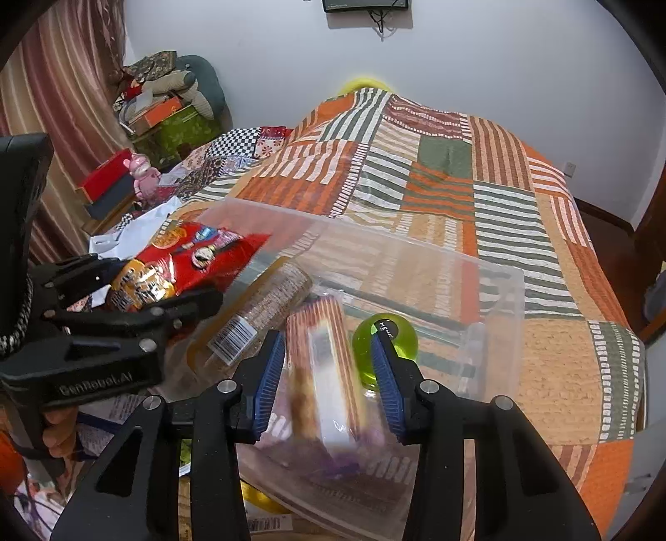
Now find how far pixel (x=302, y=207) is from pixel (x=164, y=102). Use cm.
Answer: Best guess: 142.3 cm.
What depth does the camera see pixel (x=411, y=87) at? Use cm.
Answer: Around 99.0 cm.
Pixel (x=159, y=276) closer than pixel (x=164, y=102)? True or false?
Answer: True.
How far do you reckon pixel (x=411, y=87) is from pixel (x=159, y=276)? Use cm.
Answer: approx 138.9 cm
